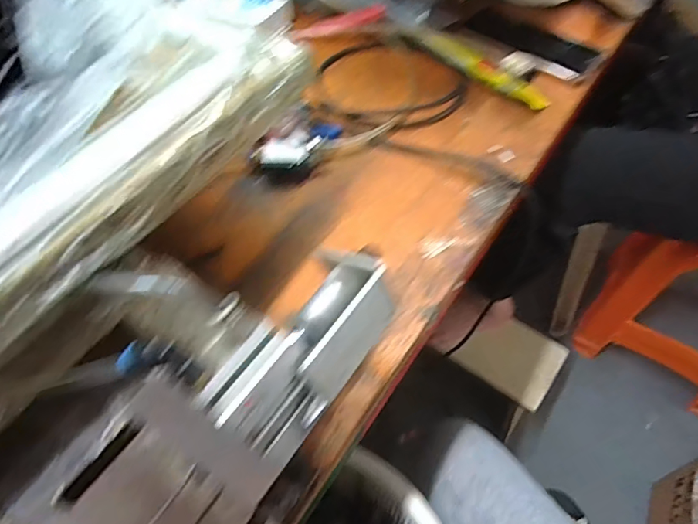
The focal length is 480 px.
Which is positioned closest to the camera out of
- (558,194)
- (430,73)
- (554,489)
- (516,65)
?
(516,65)

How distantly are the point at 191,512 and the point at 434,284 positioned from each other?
0.218 meters

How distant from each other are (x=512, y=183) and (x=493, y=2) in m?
0.345

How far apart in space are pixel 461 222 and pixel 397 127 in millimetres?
134

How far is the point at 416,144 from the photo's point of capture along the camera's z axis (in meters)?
0.467

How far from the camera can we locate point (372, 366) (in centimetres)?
33.7

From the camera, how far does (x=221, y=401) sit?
0.229 m

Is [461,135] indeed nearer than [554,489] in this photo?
Yes

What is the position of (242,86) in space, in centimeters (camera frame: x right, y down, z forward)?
(-6.2, -10.2, 28.8)

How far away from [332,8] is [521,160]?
0.312 m

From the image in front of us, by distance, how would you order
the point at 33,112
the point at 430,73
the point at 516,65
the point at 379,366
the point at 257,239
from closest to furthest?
the point at 33,112, the point at 379,366, the point at 257,239, the point at 516,65, the point at 430,73

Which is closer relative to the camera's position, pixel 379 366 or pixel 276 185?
pixel 379 366

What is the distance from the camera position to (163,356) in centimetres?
22.8

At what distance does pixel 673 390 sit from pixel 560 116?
792 mm

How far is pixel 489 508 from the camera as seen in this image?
43.8 cm

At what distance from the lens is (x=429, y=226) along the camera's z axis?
15.82 inches

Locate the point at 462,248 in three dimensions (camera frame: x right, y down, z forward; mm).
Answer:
(94, -11, 389)

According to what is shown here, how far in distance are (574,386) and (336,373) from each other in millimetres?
878

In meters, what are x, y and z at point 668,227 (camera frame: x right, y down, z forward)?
(0.440, -0.047, 0.629)

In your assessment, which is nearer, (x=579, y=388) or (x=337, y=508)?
(x=337, y=508)

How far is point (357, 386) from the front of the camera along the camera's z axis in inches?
12.98

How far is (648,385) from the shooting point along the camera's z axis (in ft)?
3.198

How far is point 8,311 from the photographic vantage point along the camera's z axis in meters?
0.224
